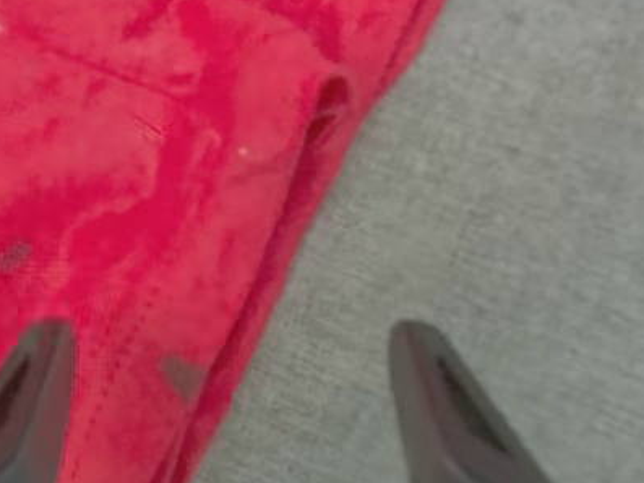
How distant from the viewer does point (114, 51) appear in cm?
12.8

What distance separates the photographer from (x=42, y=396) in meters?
0.087

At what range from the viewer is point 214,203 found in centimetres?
12.9

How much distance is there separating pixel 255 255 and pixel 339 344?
0.071 feet

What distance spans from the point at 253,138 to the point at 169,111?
0.014 meters

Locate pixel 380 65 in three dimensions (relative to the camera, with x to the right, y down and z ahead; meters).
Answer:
(0.009, -0.029, 0.133)

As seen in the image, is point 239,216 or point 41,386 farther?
point 239,216

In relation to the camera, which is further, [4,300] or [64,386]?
[4,300]

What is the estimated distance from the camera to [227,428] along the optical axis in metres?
0.134

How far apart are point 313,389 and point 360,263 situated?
23 millimetres

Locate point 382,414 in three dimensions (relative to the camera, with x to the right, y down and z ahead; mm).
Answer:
(10, 30, 136)

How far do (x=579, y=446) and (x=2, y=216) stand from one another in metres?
0.106

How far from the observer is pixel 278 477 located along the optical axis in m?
0.135

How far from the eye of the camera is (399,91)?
136 millimetres

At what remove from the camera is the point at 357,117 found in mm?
133

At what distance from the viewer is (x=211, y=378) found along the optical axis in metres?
0.132

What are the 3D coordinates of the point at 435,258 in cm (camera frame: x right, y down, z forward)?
(1.9, 0.3, 13.7)

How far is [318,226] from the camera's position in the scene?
0.442 ft

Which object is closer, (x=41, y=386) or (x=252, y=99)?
(x=41, y=386)
